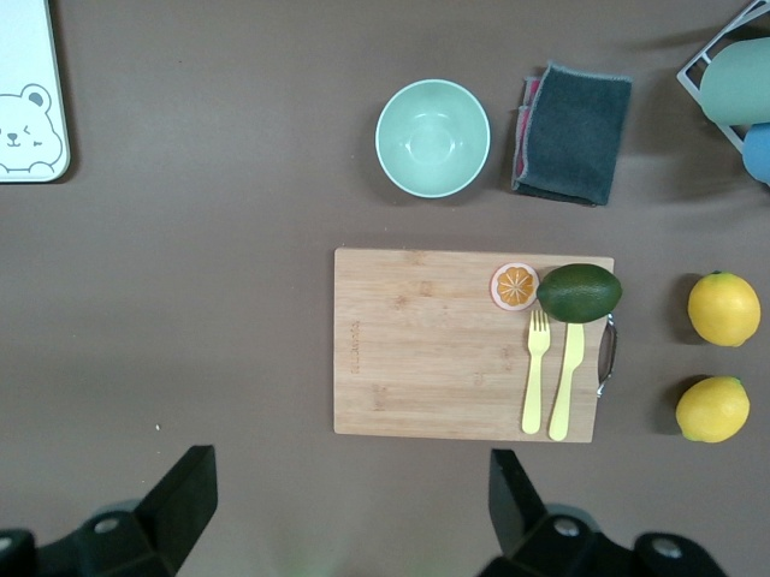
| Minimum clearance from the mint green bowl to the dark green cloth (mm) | 40 |
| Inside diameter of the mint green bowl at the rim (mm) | 107 |
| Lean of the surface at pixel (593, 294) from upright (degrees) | 82 |
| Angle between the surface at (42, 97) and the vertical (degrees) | 89 |
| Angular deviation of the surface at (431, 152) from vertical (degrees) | 87 |
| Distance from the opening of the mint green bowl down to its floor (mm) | 39 |
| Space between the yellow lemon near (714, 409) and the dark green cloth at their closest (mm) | 242 |
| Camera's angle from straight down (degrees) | 11 |
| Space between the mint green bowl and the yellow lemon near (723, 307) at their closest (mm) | 284 |
